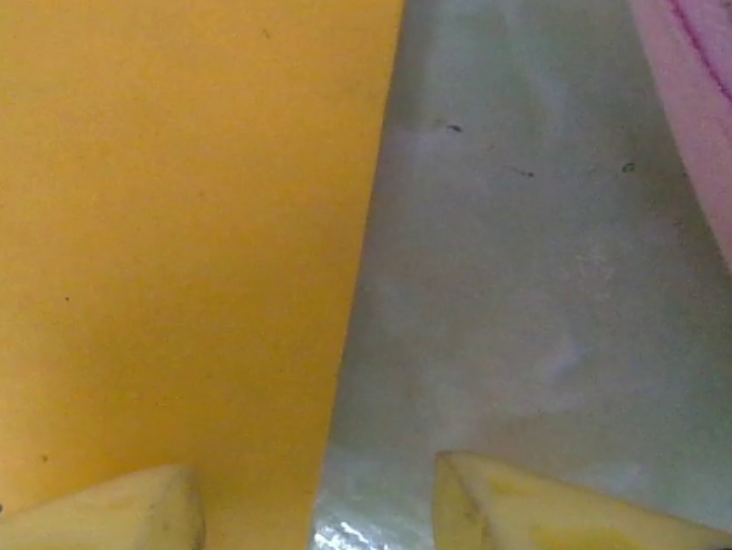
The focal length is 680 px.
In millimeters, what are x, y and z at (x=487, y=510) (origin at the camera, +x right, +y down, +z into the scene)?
(13, 25, 76)

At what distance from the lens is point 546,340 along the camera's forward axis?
98mm

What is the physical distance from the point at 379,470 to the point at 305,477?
0.039 ft

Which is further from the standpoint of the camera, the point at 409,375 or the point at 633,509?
the point at 409,375

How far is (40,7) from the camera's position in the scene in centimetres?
7.4

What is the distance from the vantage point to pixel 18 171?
0.08m

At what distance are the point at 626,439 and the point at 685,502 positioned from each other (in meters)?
0.01

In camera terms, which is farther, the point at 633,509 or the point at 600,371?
the point at 600,371

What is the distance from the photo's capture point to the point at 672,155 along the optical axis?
92 millimetres

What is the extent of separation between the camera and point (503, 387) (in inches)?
3.93

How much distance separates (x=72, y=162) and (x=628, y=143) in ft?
0.24

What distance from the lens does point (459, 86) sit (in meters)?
0.09

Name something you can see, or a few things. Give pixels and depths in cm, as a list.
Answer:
- glossy pale table (520,241): 9.6 cm

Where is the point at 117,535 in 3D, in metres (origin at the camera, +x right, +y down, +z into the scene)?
(-0.026, 0.027, 0.070)

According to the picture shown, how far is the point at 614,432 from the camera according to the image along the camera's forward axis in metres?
0.10

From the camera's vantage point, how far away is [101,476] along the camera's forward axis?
0.292 feet

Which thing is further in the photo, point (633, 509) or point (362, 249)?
point (362, 249)

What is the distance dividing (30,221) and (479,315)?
6.1 cm
